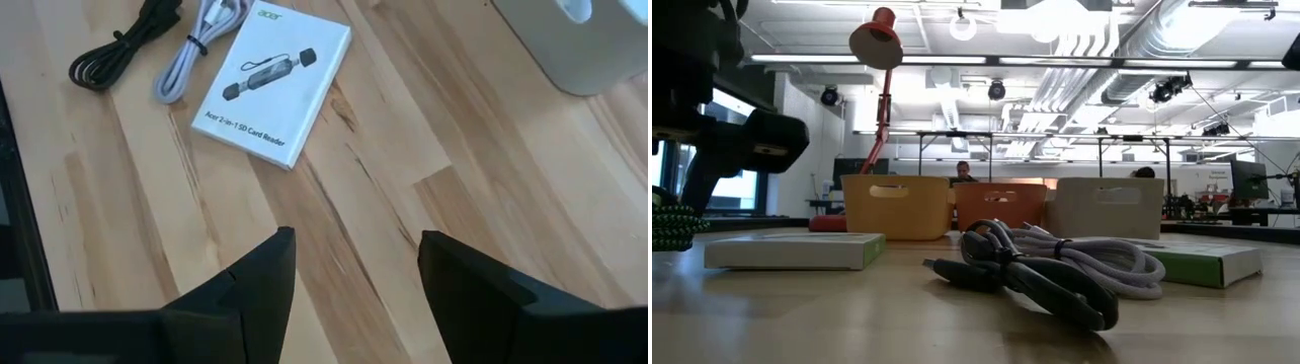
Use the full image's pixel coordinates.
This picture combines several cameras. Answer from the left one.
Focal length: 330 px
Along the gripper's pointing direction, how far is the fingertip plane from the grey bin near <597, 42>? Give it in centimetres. 10.4 cm
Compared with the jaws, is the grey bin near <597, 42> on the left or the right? right
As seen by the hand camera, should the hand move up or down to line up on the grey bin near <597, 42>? up
